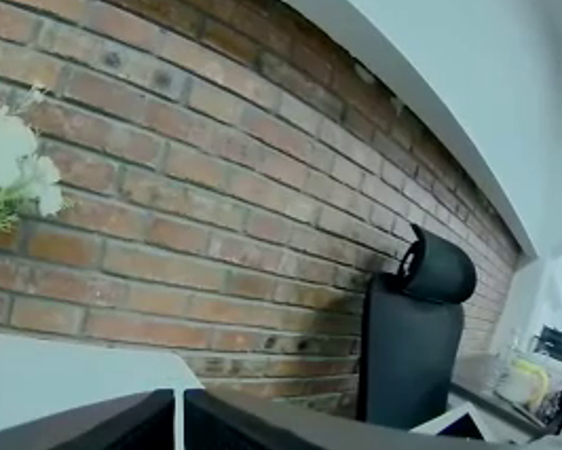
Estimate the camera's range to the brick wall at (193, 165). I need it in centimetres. 50.4
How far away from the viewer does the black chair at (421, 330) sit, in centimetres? 81.1
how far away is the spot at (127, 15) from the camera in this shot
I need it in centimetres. 39.6
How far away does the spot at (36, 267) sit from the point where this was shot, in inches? 14.2
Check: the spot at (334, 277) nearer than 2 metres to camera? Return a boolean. true
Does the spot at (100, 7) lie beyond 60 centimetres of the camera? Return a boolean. false
